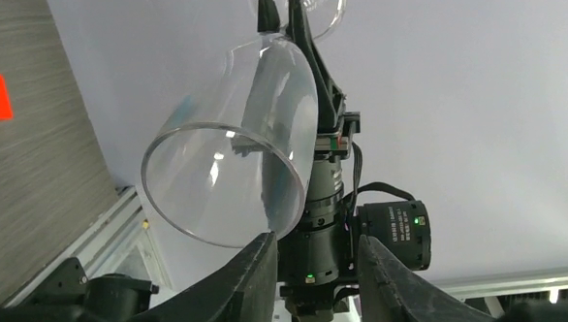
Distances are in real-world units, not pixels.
distance from the spot at x=420, y=249 to the spot at x=5, y=69 is roughly 21.4 inches
The camera depth at the spot at x=58, y=21 is 26.4 inches.
As far as I can tell, the spot at x=199, y=18 is 26.4 inches from the camera.
Going straight from the spot at x=560, y=74 to the spot at x=454, y=135 covers 7.3 inches.
A string stretched from the spot at x=199, y=18 to the spot at x=554, y=55 would measure 21.8 inches.
The spot at x=560, y=74 has a depth from the camera of 24.8 inches.
